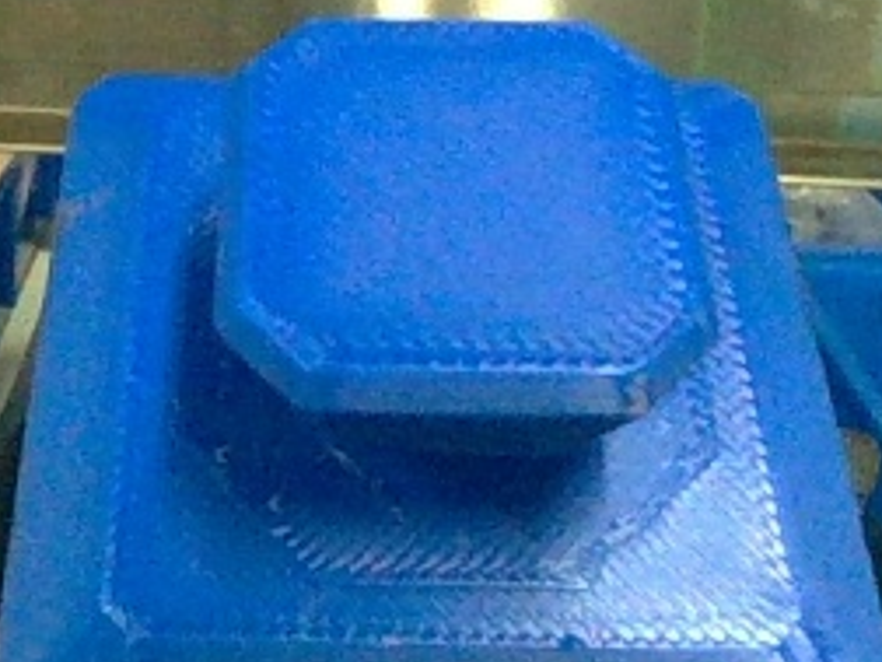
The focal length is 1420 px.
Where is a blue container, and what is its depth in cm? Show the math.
Position in the image: (453, 495)
Opposite edges: (22, 492), (848, 492)
Apparent size = 848 - 22 = 826 px
True size ≈ 4.0 cm
Distance from the camera = focal length * true size / apparent size = 1420 * 4.0 / 826 = 6.9 cm
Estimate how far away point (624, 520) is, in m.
0.065
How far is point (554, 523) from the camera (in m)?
0.065
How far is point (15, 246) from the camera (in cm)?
119.8
